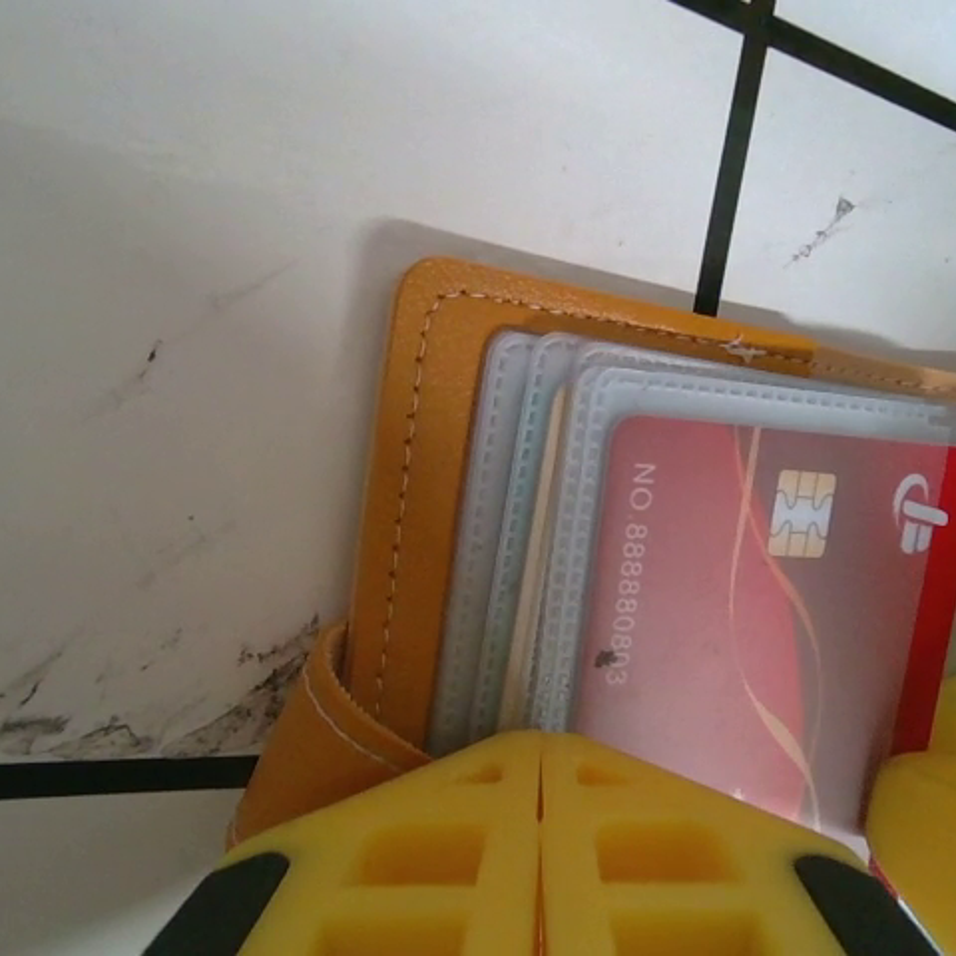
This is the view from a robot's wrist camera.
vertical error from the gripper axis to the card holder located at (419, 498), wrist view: up: 3.2 cm
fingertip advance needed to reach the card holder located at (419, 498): 0.8 cm
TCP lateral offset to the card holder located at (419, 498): left: 1.4 cm
